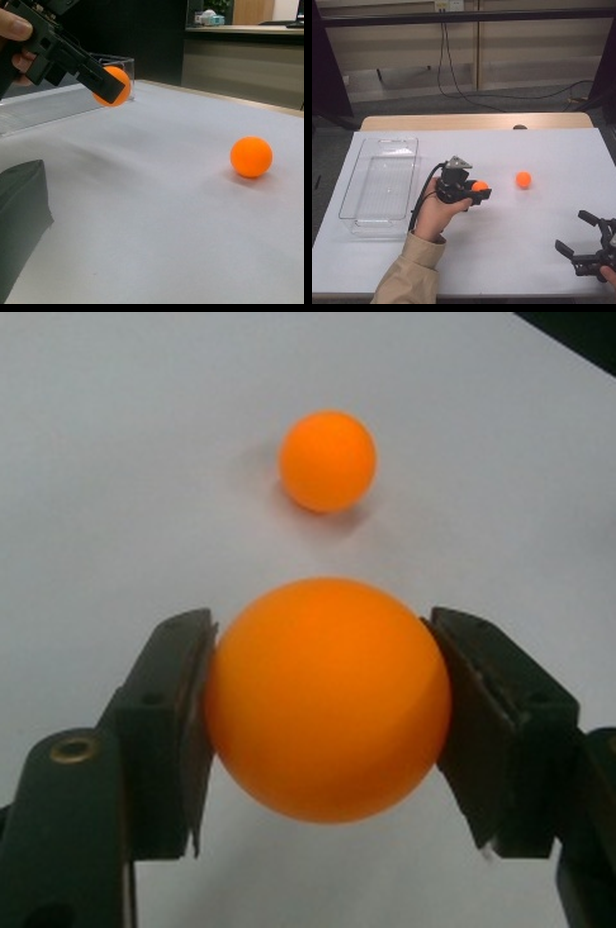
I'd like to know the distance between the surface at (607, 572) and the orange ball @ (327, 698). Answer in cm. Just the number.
25.4
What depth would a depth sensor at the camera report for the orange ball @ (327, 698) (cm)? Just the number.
6.9
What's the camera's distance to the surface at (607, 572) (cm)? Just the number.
27.7
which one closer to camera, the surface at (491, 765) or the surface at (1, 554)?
surface at (491, 765)
